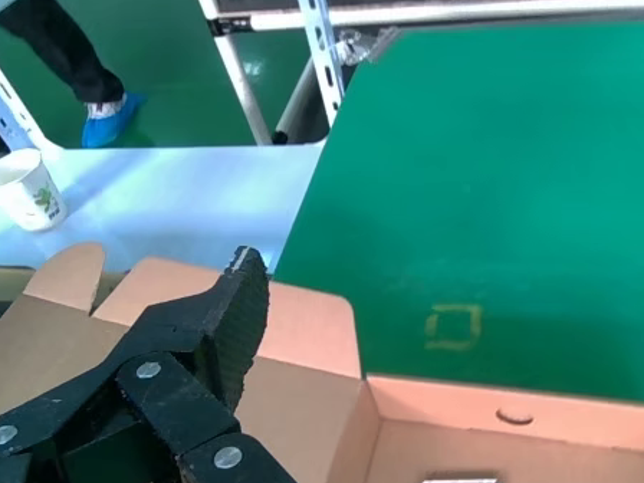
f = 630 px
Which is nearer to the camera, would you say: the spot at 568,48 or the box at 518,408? box at 518,408
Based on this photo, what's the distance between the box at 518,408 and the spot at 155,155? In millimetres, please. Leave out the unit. 760
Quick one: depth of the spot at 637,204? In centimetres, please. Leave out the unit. 49.2
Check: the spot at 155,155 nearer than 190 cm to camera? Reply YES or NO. YES
